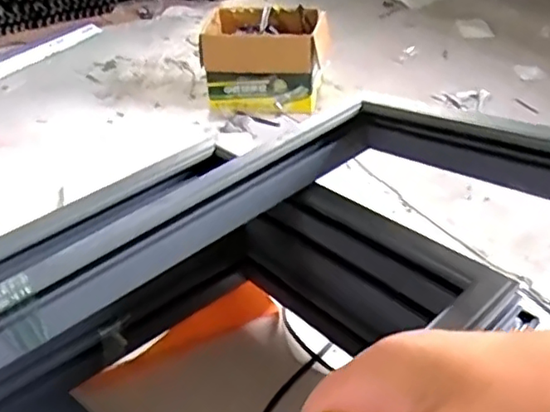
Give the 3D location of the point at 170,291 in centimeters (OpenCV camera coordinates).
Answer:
(-17.2, 14.1, 102.6)

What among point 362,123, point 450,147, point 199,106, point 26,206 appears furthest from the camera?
point 199,106

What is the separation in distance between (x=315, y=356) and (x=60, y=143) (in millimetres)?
1050

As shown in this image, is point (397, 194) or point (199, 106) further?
point (199, 106)

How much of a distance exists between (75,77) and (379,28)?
1.222m

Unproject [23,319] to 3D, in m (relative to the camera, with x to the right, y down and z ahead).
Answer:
(-0.263, 0.119, 0.653)

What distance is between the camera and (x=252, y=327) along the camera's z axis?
1120mm

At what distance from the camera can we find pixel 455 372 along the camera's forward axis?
19.3cm

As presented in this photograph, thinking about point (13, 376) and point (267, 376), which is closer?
point (13, 376)

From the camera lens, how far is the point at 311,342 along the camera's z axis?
3.522 ft

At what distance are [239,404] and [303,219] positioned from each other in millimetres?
339

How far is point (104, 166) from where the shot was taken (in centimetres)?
160.5

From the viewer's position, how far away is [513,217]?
1.342 meters

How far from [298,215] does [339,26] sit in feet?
6.479

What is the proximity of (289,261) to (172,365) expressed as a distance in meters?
0.261

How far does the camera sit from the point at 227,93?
5.986 feet

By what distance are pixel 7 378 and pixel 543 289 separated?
955 millimetres

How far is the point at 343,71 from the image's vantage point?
2.042 metres

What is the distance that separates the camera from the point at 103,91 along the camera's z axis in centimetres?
202.7

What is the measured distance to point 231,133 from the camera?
173.2 centimetres

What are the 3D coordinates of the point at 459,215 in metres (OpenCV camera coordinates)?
(0.414, 0.022, 1.385)

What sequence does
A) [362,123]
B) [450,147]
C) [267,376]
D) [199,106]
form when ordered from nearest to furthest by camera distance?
[450,147] < [362,123] < [267,376] < [199,106]
